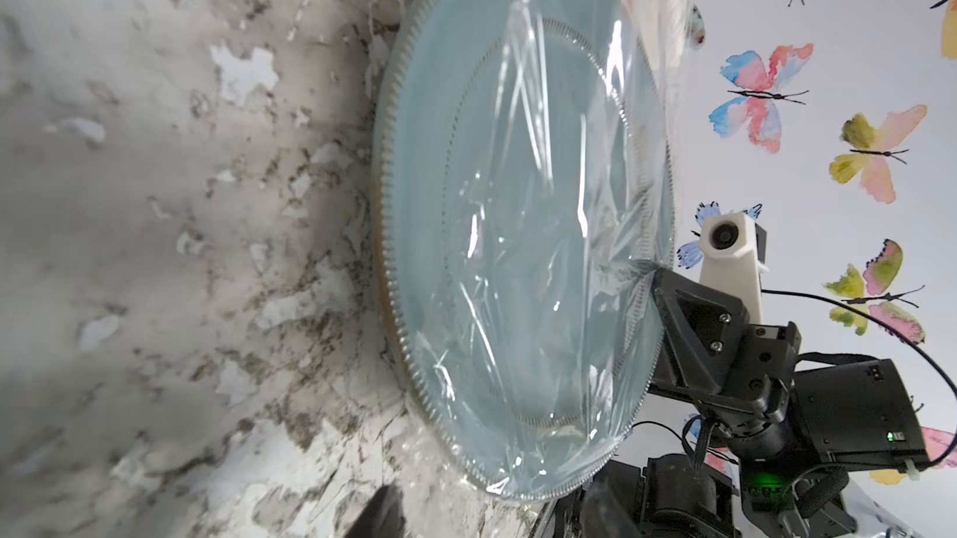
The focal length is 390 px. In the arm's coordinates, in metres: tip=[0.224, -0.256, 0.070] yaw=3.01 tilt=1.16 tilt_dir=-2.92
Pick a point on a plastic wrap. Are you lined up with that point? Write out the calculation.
Plastic wrap: at (546, 366)
Where the gripper would land if lowered vertically: (317, 444)
Offset right in the picture ≈ 0.094 m
Offset up in the picture ≈ -0.003 m
Picture right, in the arm's axes = (cos(yaw), sin(yaw)) = (cos(3.01), sin(3.01)) = (-0.991, 0.131)
Picture up, in the arm's axes = (-sin(yaw), cos(yaw)) = (-0.131, -0.991)
Move = offset right · picture right + offset up · picture up = 0.094 · (-0.991, 0.131) + (-0.003) · (-0.131, -0.991) = (-0.093, 0.015) m
New position = tip + move = (0.224, -0.256) + (-0.093, 0.015) = (0.131, -0.241) m
Distance to move = √((-0.093)² + 0.015²) = 0.094 m
Lined up (within 0.02 m)? 0.094 ≥ 0.02, so no
